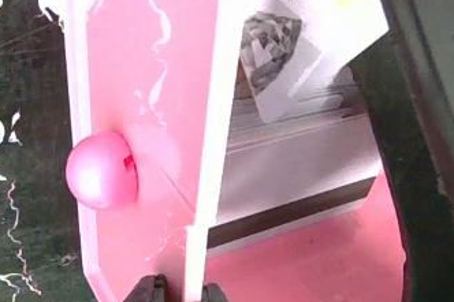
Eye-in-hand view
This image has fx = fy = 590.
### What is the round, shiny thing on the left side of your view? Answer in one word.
Knob

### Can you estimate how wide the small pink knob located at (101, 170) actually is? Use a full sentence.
A gripper closing on the small pink knob located at (101, 170) needs an opening of about 1.6 cm.

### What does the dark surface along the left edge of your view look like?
Dark and worn, with pale marks

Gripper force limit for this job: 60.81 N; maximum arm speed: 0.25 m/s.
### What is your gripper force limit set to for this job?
The gripper force limit is set to 60.81 N.

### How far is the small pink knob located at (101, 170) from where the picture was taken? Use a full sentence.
The small pink knob located at (101, 170) has a depth from the camera of 13.1 cm.

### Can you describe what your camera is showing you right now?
I'm looking closely at a pink panel with pale edges and a round pink knob, which looks like the front of an open drawer. Behind the panel are some white and grey items, one with a dark patterned picture on it, above a pink surface. Dark, worn-looking surfaces with pale marks run along the left and right sides.

